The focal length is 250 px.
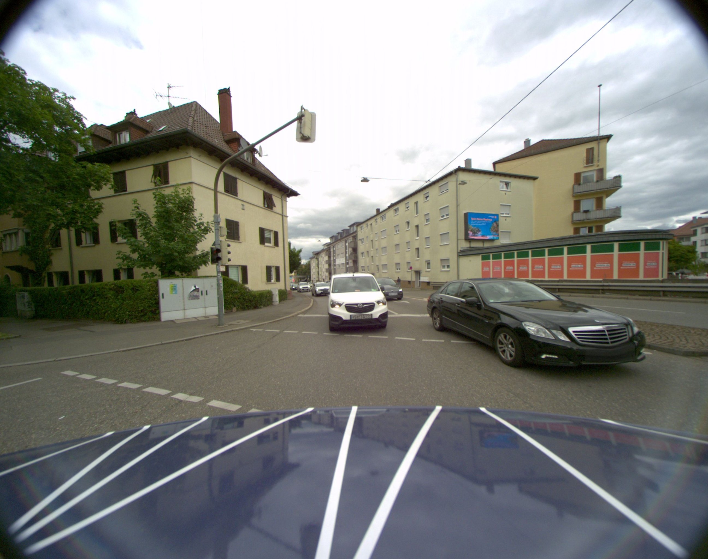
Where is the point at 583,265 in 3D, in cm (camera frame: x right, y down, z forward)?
(1443, -107, 1576)

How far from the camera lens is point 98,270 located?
1593 centimetres

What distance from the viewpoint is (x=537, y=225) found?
93.8 ft

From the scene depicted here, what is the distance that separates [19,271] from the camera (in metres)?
18.5

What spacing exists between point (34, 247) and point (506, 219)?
4062 cm

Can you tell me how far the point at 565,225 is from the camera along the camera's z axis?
1074 inches

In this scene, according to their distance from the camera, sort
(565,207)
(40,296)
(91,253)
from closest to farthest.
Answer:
(40,296)
(91,253)
(565,207)

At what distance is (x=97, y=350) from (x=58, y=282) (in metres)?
17.7

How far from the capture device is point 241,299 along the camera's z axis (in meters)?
12.3

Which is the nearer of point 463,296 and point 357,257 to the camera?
point 463,296

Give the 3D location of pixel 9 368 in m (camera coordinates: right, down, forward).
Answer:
(-7.85, 1.95, 5.64)

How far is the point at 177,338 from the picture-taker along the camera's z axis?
25.4 feet

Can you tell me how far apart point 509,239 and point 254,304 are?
90.0 ft

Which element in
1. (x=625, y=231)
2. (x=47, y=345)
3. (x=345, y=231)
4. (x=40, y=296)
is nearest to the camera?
(x=47, y=345)

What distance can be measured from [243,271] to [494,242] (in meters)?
25.0

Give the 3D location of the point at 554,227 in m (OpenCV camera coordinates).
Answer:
(22.27, -6.12, 27.76)

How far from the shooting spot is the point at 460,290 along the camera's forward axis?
5.90m

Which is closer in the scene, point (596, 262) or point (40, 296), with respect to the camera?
point (40, 296)

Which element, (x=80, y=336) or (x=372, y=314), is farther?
(x=80, y=336)

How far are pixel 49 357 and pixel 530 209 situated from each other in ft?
121

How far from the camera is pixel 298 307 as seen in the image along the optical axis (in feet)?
49.7

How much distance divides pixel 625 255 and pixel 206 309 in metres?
22.9

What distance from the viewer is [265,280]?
62.5 ft
